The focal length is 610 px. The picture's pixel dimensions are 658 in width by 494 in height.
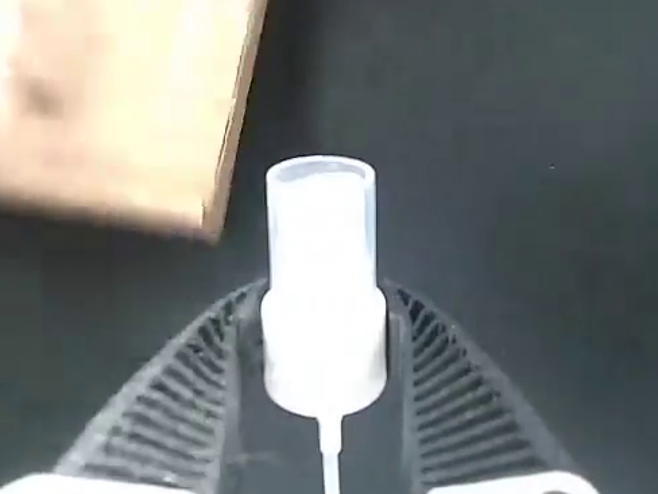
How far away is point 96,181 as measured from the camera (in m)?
0.280

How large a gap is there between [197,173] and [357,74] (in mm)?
90

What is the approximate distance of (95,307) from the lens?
0.278 metres

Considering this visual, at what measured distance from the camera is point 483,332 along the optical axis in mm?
284

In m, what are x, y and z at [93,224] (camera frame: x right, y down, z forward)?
(-0.106, -0.010, 0.281)

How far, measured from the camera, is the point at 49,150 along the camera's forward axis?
281 mm

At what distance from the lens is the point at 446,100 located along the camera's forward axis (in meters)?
0.293

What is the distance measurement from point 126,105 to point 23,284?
91 mm

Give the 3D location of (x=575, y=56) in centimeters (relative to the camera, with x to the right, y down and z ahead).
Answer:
(12.3, -9.5, 29.7)

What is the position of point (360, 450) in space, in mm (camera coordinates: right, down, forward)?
(14, 90, 276)

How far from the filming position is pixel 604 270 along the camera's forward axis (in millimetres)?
288

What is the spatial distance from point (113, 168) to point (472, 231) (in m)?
0.168

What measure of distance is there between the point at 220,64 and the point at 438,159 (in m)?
0.112

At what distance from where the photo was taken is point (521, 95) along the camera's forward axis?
11.60 inches

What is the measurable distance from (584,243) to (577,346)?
4.9cm

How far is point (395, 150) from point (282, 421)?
13.4cm

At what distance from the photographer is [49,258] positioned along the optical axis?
28.0 centimetres

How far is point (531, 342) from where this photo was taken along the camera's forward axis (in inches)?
11.18
